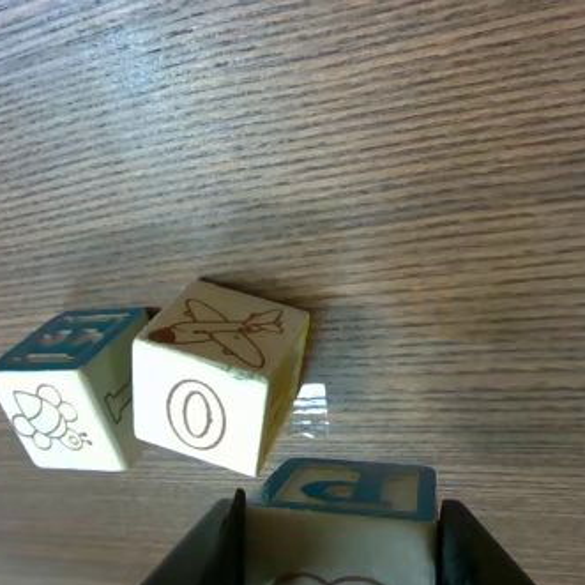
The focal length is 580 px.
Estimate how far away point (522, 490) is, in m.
0.150
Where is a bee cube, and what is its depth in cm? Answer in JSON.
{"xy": [57, 380], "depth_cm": 12.9}
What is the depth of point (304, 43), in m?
0.110
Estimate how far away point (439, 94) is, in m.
0.108
